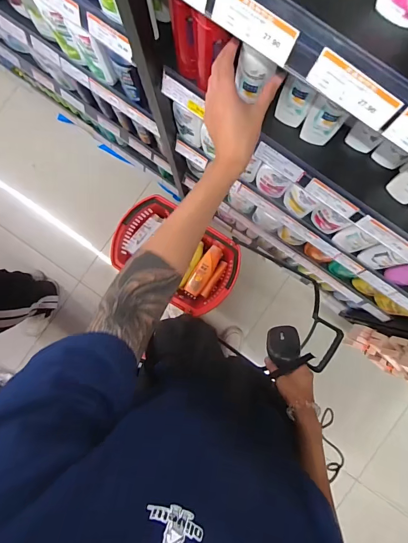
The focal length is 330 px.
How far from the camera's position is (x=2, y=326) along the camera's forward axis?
1.220 metres

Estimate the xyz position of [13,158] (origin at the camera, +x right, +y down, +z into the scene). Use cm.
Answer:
(-95.7, -56.6, 167.9)

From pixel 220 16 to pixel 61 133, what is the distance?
1550 mm

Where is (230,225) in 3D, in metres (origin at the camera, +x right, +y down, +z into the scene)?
(0.115, -0.200, 1.452)

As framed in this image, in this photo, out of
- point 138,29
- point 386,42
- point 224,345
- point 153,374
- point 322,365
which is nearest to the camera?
point 386,42

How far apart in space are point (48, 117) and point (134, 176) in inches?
18.96

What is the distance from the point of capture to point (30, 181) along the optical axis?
5.788 ft

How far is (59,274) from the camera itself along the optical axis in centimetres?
162.8

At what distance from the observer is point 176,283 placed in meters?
0.429

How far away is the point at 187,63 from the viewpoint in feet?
1.795

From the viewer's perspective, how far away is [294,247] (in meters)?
1.132

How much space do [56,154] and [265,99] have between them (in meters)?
1.570

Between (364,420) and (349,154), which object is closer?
(349,154)

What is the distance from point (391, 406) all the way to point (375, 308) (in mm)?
805

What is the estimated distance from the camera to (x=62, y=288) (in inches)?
64.77

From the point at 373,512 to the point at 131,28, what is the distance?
2083 mm

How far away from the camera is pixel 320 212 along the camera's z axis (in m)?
0.783

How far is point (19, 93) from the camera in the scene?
60.50 inches

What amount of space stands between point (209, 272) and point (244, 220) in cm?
28.8

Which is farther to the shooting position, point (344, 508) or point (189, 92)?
point (344, 508)

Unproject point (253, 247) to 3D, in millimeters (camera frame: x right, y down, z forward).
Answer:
(217, -104, 1460)

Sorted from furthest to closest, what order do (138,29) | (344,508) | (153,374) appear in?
(344,508) > (153,374) > (138,29)

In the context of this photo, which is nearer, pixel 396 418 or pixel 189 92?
pixel 189 92
